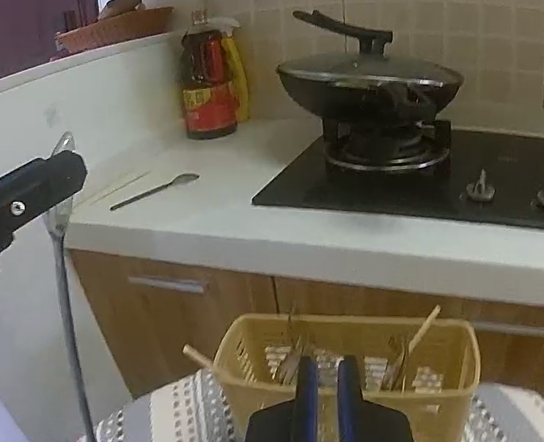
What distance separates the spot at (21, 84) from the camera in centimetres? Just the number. 61.8
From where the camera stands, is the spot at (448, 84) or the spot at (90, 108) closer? spot at (448, 84)
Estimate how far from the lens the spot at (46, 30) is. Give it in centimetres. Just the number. 126.1
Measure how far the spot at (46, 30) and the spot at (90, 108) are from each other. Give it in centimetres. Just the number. 77.1
